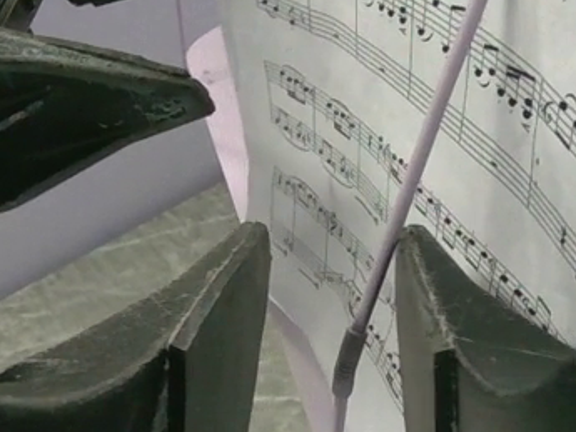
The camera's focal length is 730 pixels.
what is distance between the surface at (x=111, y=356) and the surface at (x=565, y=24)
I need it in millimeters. 88mm
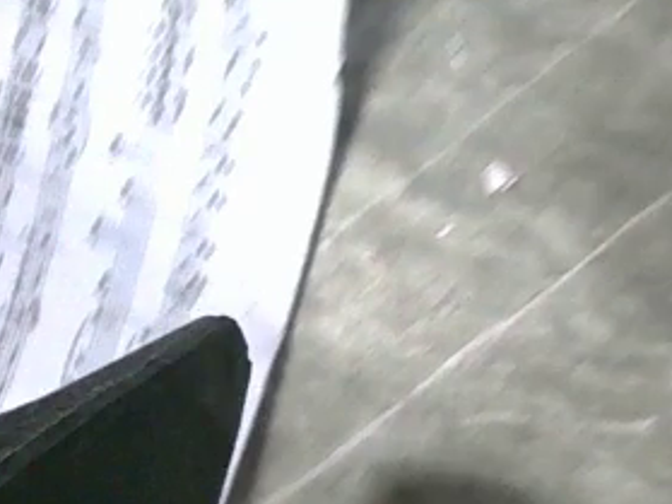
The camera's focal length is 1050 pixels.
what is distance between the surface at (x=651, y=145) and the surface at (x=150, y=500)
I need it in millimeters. 142mm
